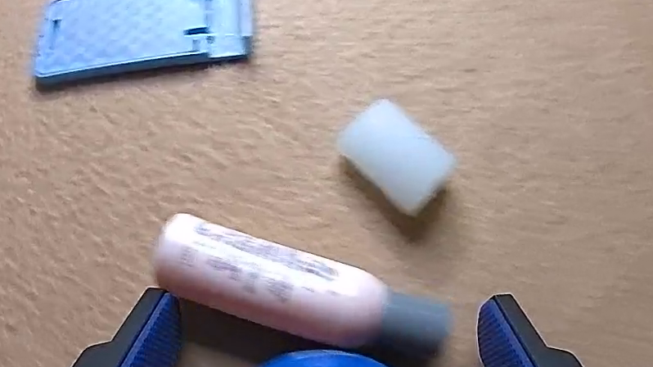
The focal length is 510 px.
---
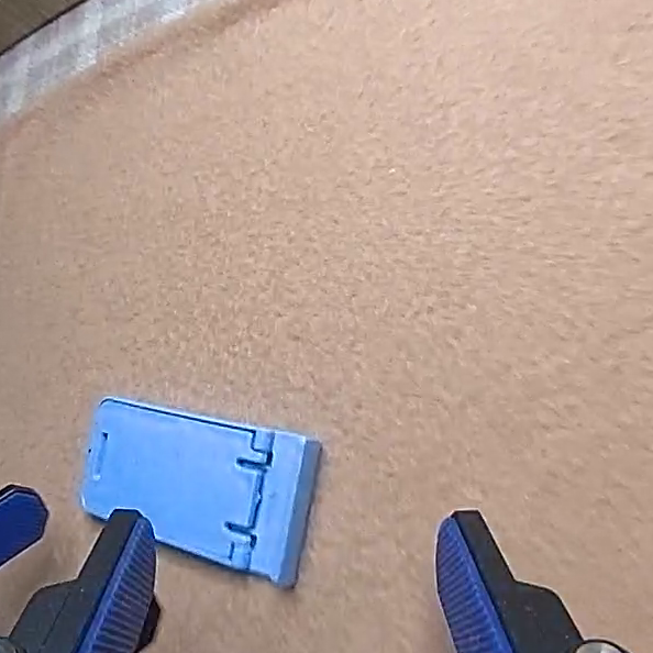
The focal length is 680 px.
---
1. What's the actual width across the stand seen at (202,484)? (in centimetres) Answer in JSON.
{"estimate_cm": 3.7}
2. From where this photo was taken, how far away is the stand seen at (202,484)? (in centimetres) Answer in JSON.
{"estimate_cm": 17.1}
